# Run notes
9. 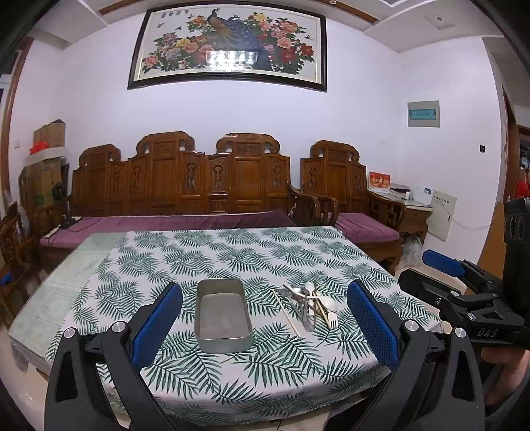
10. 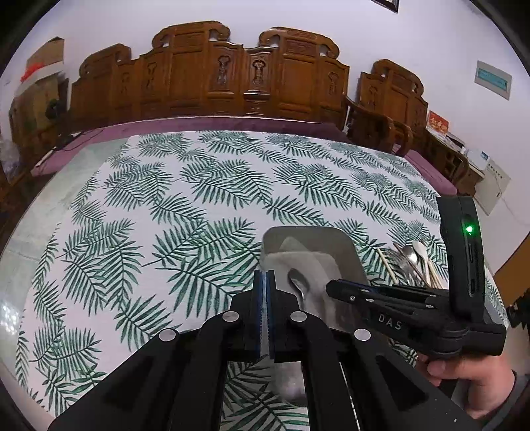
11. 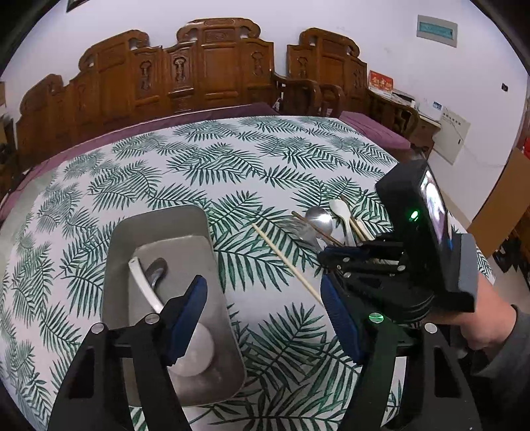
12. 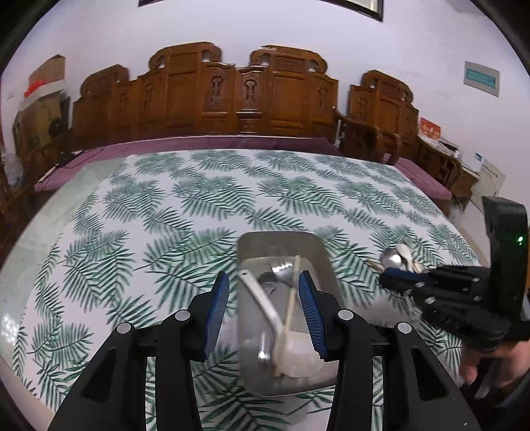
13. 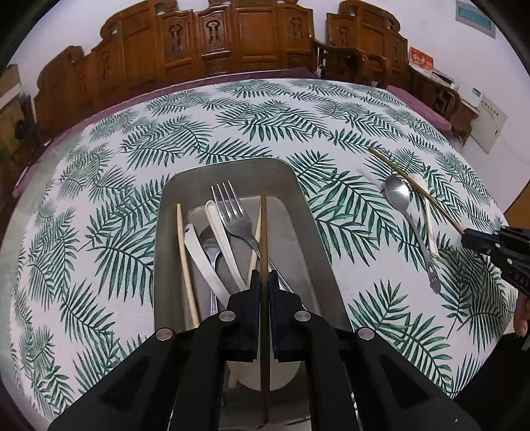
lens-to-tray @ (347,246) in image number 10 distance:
0.264 metres
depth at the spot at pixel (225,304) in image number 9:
0.516 metres
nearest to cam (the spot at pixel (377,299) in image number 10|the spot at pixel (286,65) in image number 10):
the spot at pixel (377,299) in image number 10
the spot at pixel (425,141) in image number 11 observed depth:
1.205 metres
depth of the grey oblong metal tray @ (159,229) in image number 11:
0.239 metres
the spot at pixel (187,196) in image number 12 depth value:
0.436 metres
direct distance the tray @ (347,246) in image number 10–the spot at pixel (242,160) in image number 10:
0.331 metres
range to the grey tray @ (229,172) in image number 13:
0.195 metres
